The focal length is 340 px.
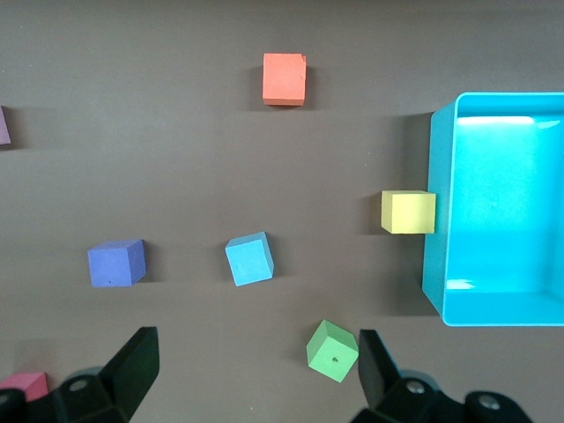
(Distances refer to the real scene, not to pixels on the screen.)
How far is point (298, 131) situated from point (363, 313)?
327 millimetres

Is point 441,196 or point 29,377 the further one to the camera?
point 29,377

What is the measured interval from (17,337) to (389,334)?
0.657 meters

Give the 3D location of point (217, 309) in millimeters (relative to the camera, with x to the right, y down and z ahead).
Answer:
(-116, 168, 589)

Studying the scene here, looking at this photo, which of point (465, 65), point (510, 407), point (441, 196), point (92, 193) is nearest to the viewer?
point (510, 407)

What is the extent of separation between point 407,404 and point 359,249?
484 millimetres

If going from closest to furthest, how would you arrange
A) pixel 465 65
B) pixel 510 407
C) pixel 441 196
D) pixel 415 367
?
1. pixel 510 407
2. pixel 441 196
3. pixel 465 65
4. pixel 415 367

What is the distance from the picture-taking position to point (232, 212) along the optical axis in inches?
22.21

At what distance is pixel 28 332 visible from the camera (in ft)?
1.965

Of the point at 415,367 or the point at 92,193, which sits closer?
the point at 92,193

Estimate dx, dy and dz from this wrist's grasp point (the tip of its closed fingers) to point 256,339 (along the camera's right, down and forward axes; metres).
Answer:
(-0.037, 0.163, 0.433)

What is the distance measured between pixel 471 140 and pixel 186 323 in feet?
1.852

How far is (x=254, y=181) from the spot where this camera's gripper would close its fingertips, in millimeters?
410

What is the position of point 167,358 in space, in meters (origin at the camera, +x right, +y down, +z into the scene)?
(-0.207, 0.259, 0.603)

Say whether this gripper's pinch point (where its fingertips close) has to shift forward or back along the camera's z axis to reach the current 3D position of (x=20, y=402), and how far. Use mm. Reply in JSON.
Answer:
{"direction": "back", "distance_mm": 60}

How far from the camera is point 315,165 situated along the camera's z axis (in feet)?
1.810

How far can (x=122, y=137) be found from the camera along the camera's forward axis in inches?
21.55

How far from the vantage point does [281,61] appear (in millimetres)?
469

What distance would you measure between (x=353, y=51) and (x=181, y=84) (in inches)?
10.75

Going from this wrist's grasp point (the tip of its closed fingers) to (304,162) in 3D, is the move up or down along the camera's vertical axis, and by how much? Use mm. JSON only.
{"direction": "up", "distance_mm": 141}

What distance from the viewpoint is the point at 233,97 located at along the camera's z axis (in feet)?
1.761

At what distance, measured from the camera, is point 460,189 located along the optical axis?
553 millimetres

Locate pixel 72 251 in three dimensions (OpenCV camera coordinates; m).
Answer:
(-0.361, 0.066, 0.577)

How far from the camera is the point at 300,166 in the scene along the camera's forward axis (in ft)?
1.811

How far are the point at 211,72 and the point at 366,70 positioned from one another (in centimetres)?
24.2

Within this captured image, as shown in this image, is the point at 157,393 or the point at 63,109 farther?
the point at 157,393

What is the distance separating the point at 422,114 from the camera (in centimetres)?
53.8
